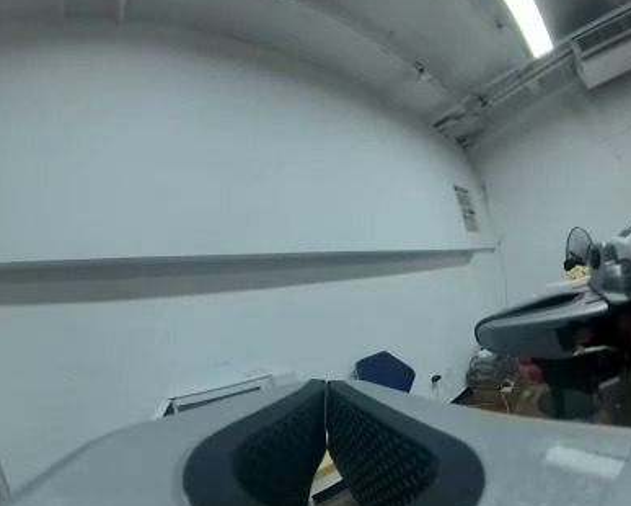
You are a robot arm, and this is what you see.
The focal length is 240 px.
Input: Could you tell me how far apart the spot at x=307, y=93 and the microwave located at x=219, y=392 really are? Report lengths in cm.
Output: Close to 189.8 cm.
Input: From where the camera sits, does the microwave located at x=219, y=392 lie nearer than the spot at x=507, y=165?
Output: yes
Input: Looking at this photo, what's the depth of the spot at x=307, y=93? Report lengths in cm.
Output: That's 165.2 cm.
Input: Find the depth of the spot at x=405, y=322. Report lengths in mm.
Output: I'd say 1730 mm.
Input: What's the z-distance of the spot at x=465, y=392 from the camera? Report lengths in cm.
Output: It's about 191.3 cm away.
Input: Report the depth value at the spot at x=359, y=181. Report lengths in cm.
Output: Maybe 165.2 cm.
